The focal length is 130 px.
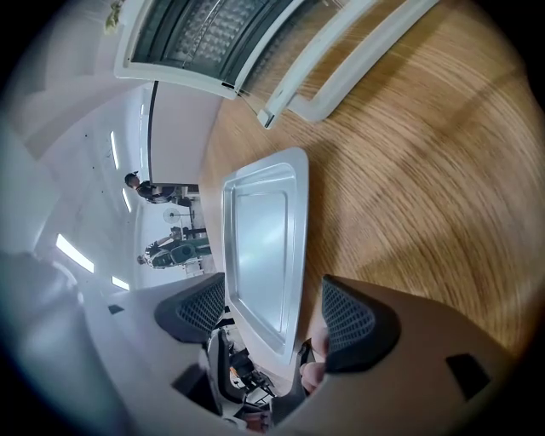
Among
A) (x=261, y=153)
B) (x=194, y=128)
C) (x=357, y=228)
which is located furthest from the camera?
(x=194, y=128)

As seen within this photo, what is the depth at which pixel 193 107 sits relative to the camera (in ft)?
1.086

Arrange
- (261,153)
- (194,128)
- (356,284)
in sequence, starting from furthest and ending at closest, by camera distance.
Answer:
(194,128), (261,153), (356,284)

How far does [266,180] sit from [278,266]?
122 mm

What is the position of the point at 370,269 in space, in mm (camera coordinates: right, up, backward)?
(77, -44, -83)

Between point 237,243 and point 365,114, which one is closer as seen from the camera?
point 365,114

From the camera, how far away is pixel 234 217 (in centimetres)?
26.1

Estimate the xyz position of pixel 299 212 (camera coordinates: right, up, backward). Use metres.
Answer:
(0.023, 0.002, -0.112)

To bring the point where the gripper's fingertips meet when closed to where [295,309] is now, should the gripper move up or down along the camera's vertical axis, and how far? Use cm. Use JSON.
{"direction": "down", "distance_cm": 5.1}

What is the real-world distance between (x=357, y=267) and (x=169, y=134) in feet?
2.082

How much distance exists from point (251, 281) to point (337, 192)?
219mm

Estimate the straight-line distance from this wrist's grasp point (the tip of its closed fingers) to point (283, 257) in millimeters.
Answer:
61

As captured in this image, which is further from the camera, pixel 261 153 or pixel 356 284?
pixel 261 153

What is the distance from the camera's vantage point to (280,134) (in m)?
0.149

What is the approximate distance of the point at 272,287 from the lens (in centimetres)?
18.4

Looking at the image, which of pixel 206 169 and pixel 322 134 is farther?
pixel 206 169

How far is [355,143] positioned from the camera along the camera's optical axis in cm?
8.6

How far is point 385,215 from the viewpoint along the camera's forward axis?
0.076m

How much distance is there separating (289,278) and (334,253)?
0.075m

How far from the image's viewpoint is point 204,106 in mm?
346

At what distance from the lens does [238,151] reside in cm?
23.9

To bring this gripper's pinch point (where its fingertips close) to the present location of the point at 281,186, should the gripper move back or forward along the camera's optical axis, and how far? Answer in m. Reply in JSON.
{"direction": "forward", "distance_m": 0.049}

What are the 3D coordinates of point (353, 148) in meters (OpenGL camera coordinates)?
(0.066, 0.054, -0.088)

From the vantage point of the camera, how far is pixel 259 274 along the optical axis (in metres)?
0.209

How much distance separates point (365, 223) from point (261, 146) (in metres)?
0.169

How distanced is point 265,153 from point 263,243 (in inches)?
5.26

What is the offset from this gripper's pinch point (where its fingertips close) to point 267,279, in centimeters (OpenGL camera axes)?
(-0.1, -5.2, -8.6)
